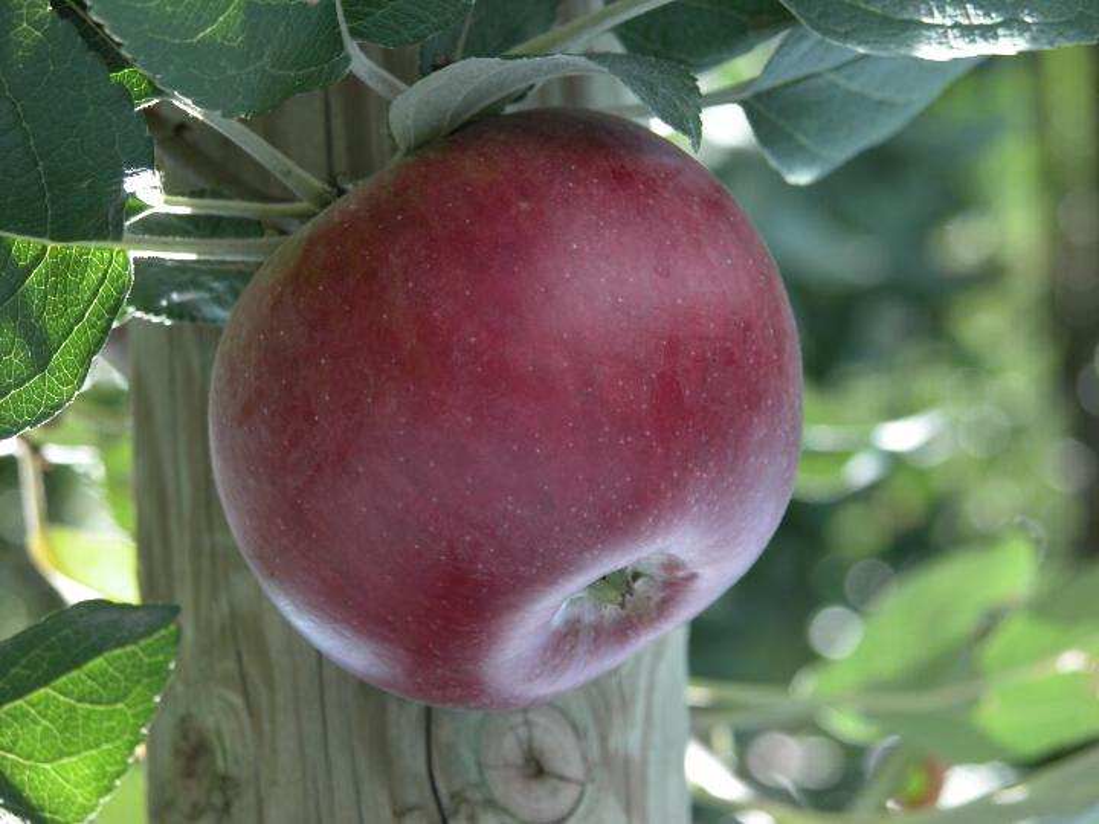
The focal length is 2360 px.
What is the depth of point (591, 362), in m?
0.305
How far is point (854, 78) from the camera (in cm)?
38.0
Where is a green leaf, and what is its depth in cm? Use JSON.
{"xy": [518, 75], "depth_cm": 32.1}
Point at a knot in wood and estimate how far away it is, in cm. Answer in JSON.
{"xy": [533, 763], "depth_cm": 37.1}
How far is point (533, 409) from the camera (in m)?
0.303
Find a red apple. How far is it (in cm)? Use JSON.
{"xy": [509, 408], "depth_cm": 30.3}
